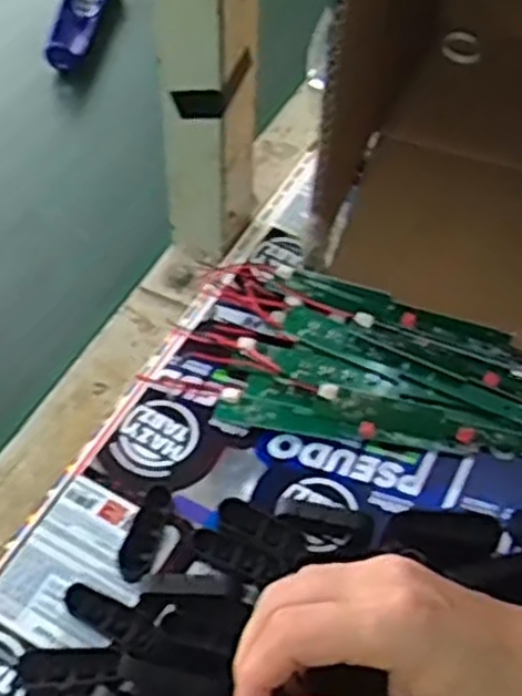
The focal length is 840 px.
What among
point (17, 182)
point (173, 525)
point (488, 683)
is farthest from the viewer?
point (17, 182)

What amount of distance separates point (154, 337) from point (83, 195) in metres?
0.14

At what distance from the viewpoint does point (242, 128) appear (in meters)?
0.48

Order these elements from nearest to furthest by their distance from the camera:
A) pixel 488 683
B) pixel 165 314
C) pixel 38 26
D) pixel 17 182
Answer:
pixel 488 683 < pixel 165 314 < pixel 17 182 < pixel 38 26

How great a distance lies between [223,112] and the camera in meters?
0.45

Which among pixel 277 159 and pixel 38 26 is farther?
pixel 38 26

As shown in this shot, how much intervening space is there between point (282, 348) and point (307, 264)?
0.173 ft

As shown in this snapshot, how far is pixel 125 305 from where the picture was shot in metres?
0.52

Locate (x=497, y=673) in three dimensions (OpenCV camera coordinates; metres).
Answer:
(0.085, 0.117, 0.304)

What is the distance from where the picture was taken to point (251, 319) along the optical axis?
497 millimetres

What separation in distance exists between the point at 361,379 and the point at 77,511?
16.4cm

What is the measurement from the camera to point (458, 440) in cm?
44.9

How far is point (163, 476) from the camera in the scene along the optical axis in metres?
0.44

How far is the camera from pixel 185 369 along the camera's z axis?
479mm

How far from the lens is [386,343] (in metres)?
0.46

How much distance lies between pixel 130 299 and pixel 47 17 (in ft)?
1.05

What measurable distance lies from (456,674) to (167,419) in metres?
0.21

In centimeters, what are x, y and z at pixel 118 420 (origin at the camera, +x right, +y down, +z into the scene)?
(-7.8, 3.9, 45.8)

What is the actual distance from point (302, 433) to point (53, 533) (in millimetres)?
138

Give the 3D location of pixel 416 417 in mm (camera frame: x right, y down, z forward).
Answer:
(83, 37, 450)

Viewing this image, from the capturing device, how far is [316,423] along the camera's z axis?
0.46 m

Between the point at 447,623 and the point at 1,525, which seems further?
the point at 1,525

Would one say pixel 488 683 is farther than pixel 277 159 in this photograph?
No
